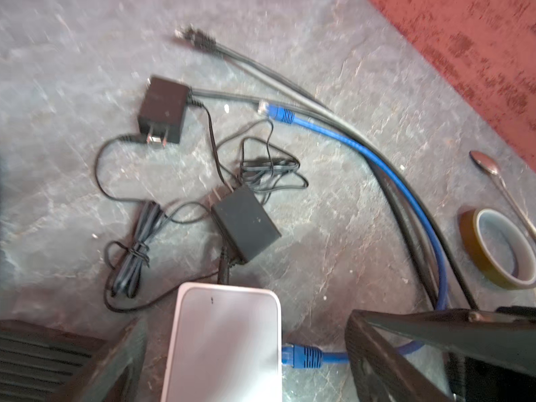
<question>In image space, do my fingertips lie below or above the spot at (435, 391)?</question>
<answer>Above.</answer>
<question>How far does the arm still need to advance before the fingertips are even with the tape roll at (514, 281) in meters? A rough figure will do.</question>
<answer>0.12 meters.</answer>
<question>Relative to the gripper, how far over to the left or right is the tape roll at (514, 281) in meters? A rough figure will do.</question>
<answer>0.29 meters right.</answer>
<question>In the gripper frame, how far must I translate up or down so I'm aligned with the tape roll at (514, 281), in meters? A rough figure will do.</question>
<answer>0.10 meters down.</answer>
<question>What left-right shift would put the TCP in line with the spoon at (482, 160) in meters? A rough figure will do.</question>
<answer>0.36 meters right.</answer>
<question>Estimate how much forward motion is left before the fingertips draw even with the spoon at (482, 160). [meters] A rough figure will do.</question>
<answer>0.26 meters.</answer>
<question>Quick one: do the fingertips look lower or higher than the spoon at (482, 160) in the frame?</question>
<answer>Lower.</answer>
